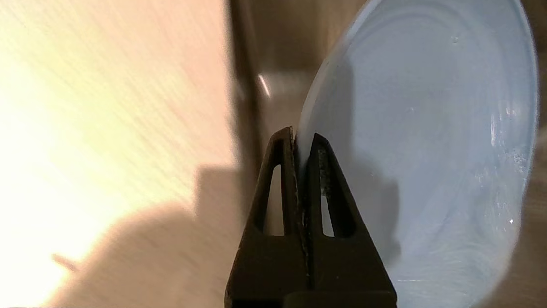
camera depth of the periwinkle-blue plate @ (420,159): 167 mm
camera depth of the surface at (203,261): 182 mm
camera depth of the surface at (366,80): 145 mm
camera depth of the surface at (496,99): 176 mm
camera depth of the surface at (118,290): 177 mm
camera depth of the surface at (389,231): 170 mm
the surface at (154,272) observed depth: 180 mm
